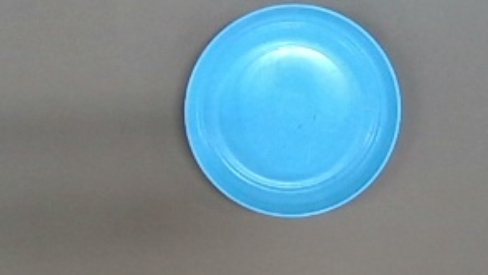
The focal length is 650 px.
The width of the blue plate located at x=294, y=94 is 197 millimeters.
